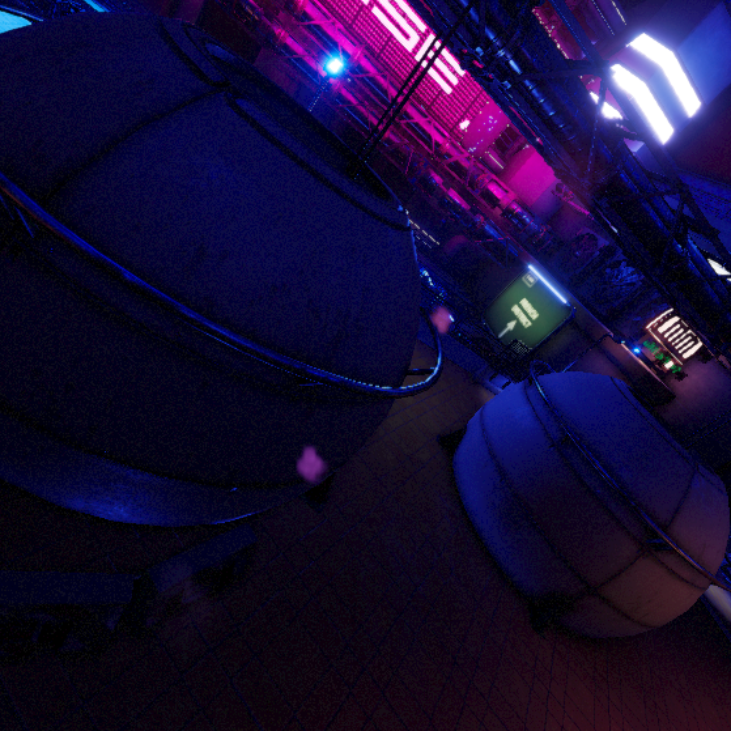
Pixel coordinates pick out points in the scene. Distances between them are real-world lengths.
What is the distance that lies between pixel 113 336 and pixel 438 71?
135 ft

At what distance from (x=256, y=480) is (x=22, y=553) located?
8.84ft

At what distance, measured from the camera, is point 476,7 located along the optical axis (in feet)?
33.9

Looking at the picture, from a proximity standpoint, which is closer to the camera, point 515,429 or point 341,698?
point 341,698

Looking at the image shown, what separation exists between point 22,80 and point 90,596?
197 inches

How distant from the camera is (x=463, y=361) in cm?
2210

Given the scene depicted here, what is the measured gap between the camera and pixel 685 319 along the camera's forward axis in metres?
19.0

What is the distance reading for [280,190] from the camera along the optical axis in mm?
4503

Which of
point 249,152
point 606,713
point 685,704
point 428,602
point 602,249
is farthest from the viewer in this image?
point 602,249

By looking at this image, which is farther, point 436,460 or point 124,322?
point 436,460

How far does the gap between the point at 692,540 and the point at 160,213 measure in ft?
39.0

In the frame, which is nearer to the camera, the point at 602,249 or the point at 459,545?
the point at 459,545

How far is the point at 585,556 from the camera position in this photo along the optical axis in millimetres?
9217

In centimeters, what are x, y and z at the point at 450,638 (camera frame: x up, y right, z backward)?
(-536, 167, -791)

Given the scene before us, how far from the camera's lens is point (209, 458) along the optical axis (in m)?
4.81

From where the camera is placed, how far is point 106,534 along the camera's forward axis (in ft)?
18.4

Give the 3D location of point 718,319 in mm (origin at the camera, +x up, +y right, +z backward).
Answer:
(1875, 14628, -16686)

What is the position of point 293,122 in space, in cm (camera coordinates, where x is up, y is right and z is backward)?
(369, -108, -659)

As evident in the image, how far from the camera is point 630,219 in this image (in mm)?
14048

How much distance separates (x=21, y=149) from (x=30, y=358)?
6.09 feet

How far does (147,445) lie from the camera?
4516 millimetres

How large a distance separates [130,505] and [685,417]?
26700mm

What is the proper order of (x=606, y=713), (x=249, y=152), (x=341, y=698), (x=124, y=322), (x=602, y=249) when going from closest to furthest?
(x=124, y=322) → (x=249, y=152) → (x=341, y=698) → (x=606, y=713) → (x=602, y=249)
